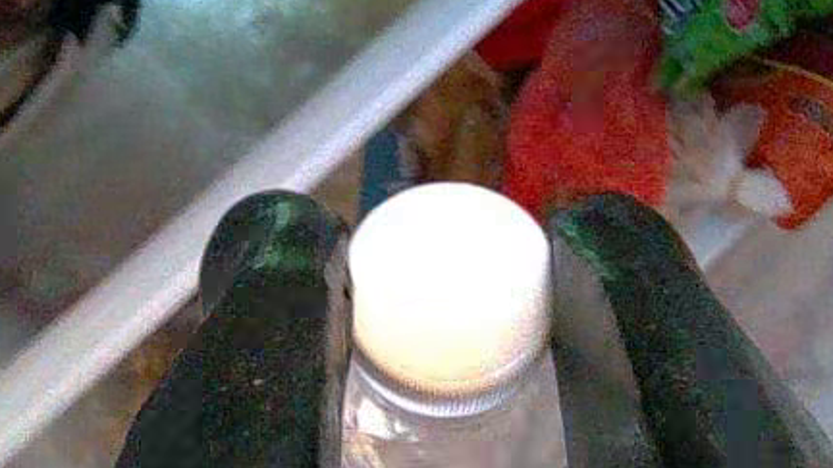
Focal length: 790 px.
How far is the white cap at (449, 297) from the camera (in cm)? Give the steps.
Physical size ≈ 2.7 cm
Edges: (449, 183), (449, 399)
Apparent size = 399 - 183 = 216 px
Depth = focal length × physical size / apparent size = 790 × 2.7 / 216 = 9.9 cm
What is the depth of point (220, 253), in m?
0.091
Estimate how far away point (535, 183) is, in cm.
40.4
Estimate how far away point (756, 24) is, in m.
0.381
